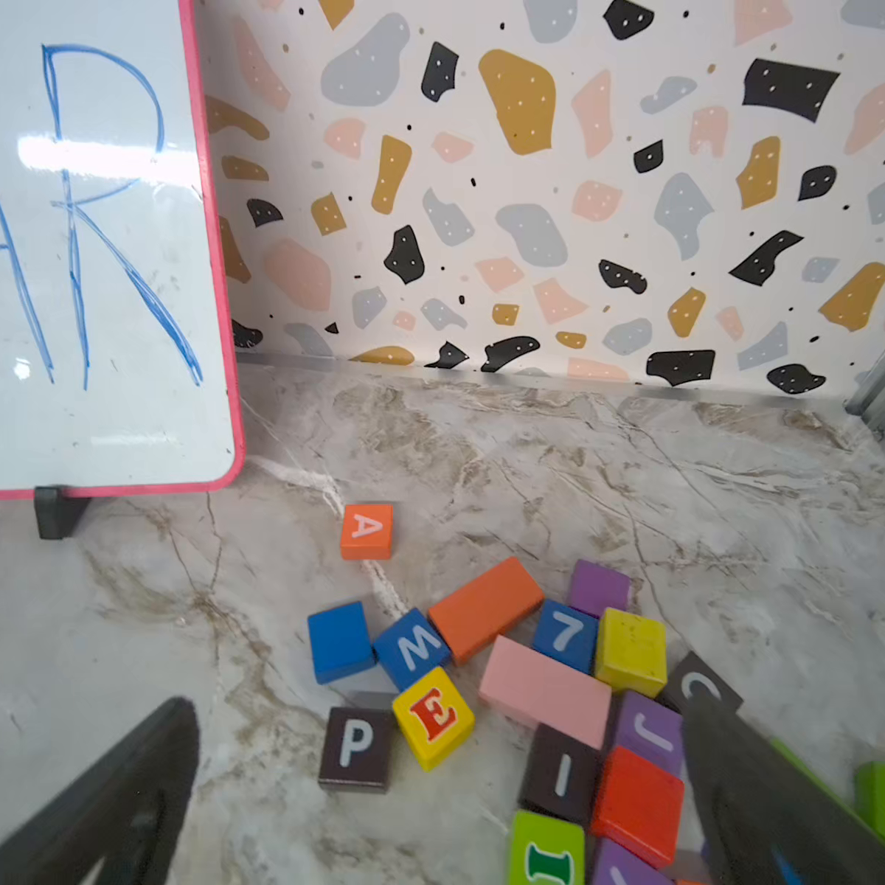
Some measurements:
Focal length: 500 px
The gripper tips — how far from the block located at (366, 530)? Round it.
21 centimetres
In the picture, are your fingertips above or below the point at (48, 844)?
above
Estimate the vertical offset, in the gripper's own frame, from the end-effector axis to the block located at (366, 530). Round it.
9 centimetres down
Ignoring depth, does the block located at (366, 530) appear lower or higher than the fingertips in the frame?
higher
